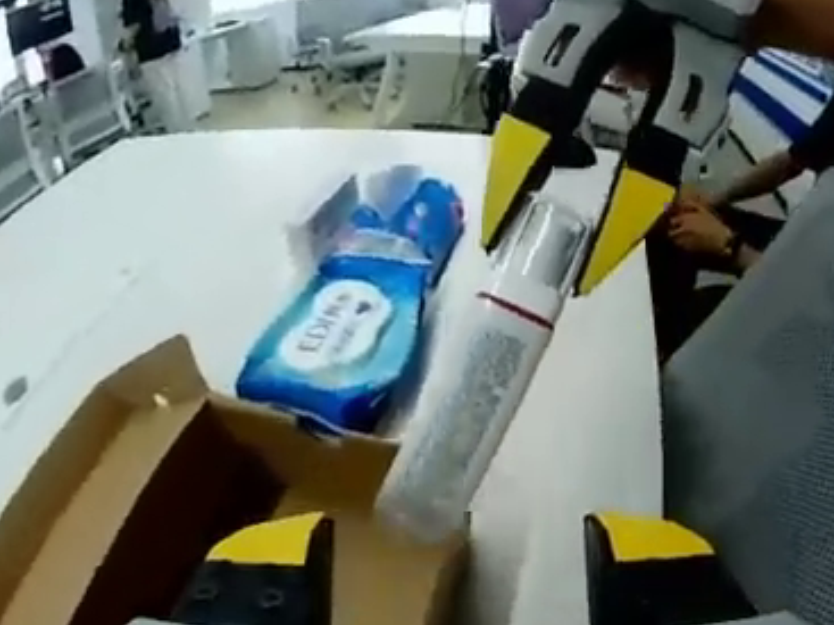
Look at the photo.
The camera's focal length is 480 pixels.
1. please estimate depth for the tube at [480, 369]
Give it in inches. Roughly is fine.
6 in
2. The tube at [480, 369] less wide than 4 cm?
yes
